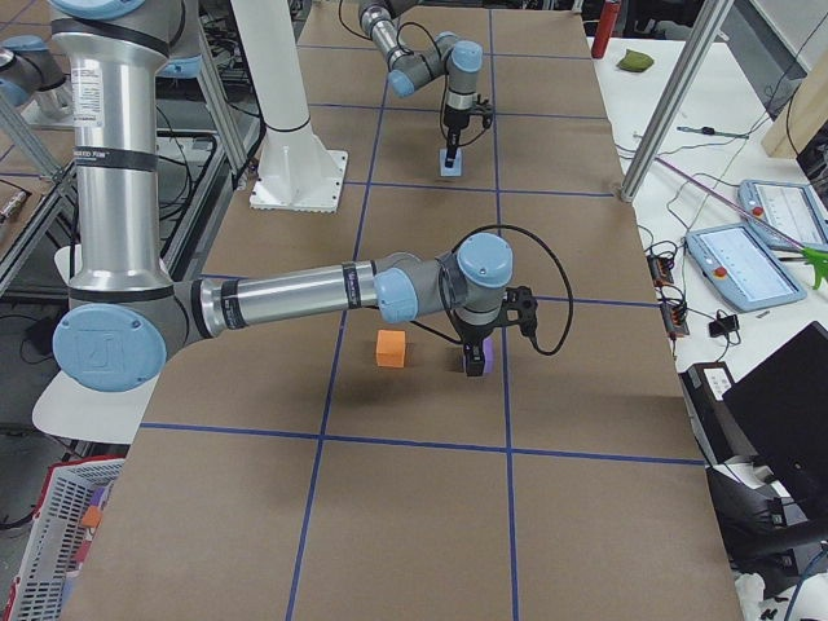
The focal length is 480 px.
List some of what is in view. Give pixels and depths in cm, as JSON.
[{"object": "black laptop", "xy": [782, 405], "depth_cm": 86.5}, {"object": "aluminium frame post", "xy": [708, 30], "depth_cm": 102.1}, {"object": "reacher grabber stick", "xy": [819, 259], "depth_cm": 133.1}, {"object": "white plastic basket", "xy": [47, 567], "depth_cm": 149.1}, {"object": "red bottle", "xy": [606, 27], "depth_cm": 198.6}, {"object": "white pedestal column", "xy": [295, 170], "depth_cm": 136.4}]
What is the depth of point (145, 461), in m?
0.990
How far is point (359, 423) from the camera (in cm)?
103.7
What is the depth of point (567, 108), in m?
1.718
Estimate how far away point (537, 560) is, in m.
0.889
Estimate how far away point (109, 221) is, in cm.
55.9
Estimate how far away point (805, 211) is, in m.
1.543
